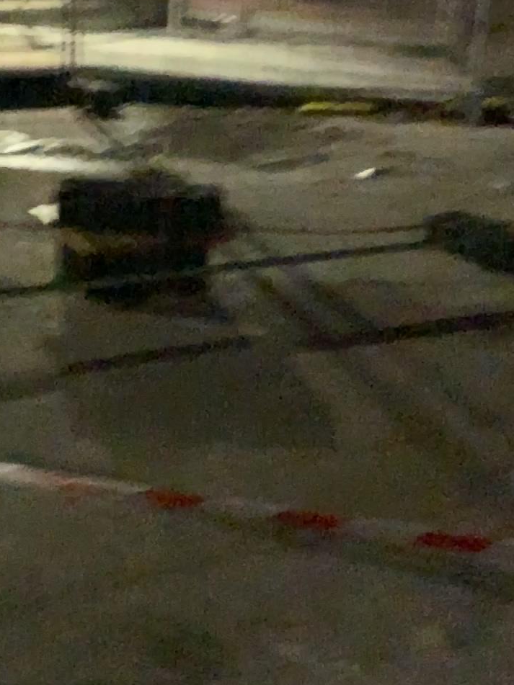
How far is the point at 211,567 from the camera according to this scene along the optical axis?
2.61 meters

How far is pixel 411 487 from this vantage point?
303 cm

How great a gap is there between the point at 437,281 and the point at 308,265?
53 cm

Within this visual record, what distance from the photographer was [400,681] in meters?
2.27

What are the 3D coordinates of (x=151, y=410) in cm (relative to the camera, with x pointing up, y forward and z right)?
(-20, 340, -31)

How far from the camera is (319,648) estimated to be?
2.35 meters

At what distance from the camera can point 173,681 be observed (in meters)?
2.22

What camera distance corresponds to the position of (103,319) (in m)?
4.08

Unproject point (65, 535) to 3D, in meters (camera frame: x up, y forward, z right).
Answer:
(-0.45, 2.71, -0.45)

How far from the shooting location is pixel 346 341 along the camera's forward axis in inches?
158

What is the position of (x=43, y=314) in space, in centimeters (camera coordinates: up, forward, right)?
(10, 408, -76)

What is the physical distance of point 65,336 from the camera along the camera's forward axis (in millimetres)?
3912

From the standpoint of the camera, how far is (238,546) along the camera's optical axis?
2.71 meters
